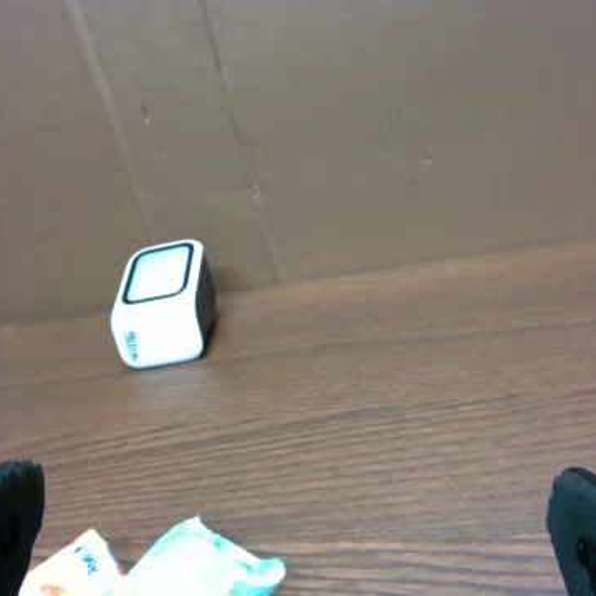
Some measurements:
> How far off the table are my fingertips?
I'd estimate 7.3 inches.
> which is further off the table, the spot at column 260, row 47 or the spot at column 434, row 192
It's the spot at column 260, row 47.
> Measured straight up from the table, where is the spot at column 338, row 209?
Its height is 3.1 inches.
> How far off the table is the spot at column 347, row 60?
Its height is 9.1 inches.
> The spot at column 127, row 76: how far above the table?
It's 10.6 inches up.
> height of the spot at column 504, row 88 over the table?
It's 6.7 inches up.
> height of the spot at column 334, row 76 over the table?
It's 8.6 inches up.
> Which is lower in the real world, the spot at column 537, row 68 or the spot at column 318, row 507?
It's the spot at column 318, row 507.
